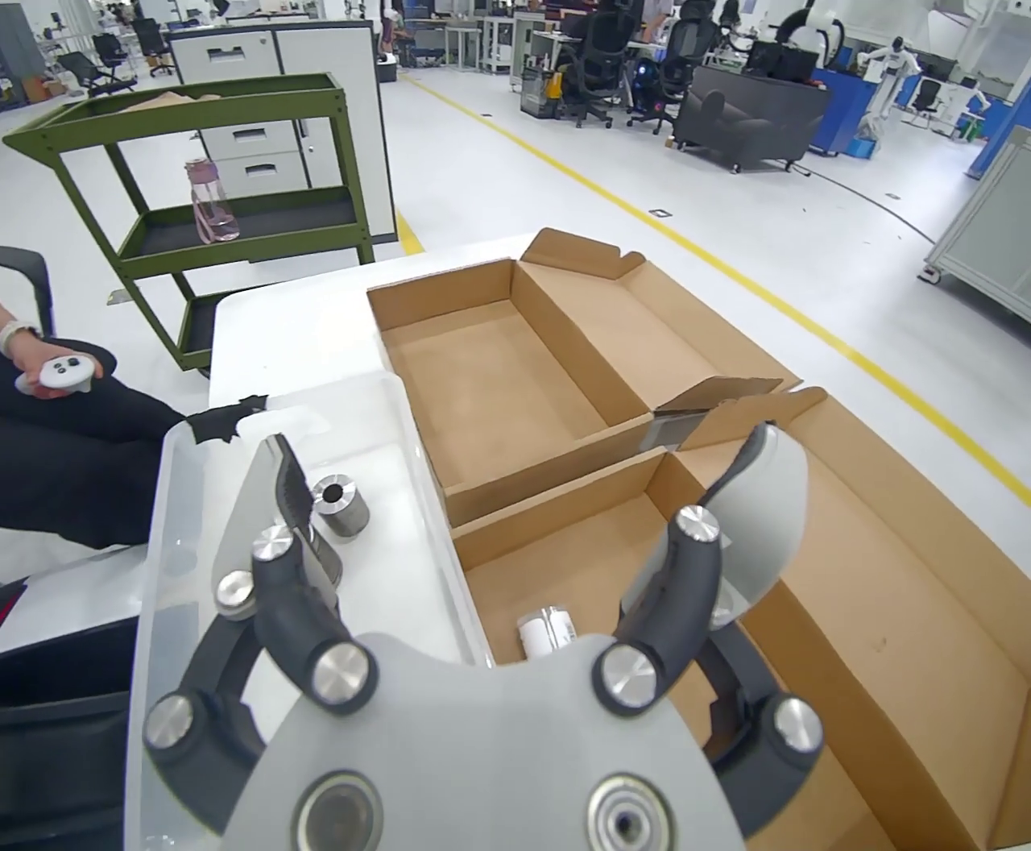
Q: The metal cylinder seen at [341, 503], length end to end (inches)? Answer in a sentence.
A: The span of the metal cylinder seen at [341, 503] along its longest direction is 2.4in.
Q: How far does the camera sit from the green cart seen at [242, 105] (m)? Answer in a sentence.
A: From the lens, the green cart seen at [242, 105] is about 0.785m away.
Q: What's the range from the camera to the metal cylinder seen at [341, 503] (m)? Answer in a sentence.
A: The metal cylinder seen at [341, 503] sits 0.320m from the camera.
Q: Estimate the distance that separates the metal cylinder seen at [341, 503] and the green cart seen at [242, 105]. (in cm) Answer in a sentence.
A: The metal cylinder seen at [341, 503] and the green cart seen at [242, 105] are 96.6cm apart.
